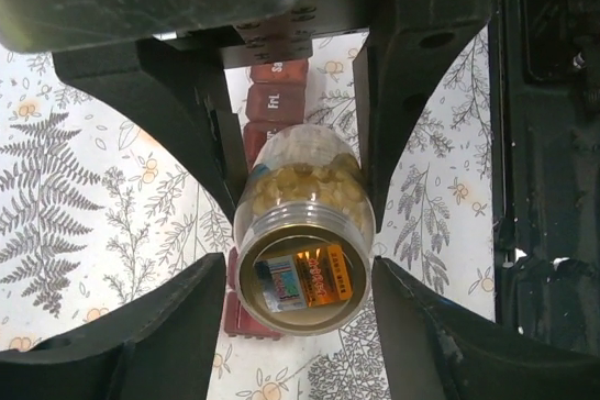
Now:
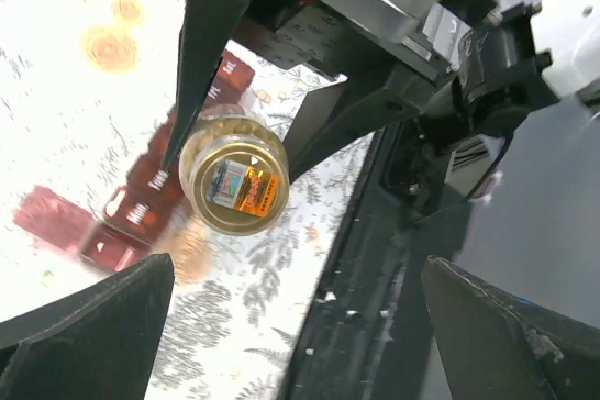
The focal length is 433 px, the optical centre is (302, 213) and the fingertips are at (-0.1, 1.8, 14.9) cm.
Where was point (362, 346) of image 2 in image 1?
[592, 299]
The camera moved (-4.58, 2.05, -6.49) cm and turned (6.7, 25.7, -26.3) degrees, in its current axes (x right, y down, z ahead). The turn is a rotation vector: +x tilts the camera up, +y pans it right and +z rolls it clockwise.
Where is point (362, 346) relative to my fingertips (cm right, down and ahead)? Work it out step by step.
Match in image 1: (592, 299)
Lens distortion: small
With the camera's turn undone = (592, 299) rotated by (-6.7, -25.7, 26.3) degrees = (307, 403)
Parallax in y = 403 - 346 = 57 px
Pixels from centre = 403 - 213 = 190 px
Depth = (focal length * move down - pixels from centre * move ahead) / parallax = (433 * 2.05 - 190 * (-6.49)) / 57 = (887.65 - (-1233.1)) / 57 = 2120.75 / 57 = 37.2 cm
Right of the camera = (x - centre x) * depth / focal length = (362 - 302) * 37.2 / 433 = 5.2 cm
Down from the camera = (y - centre y) * depth / focal length = (346 - 213) * 37.2 / 433 = 11.4 cm
Offset = (right, down, depth) - fingertips = (5.2, 11.4, 37.2) - (-0.1, 1.8, 14.9) = (5.3, 9.6, 22.3) cm
Is that point where the fingertips would close? no
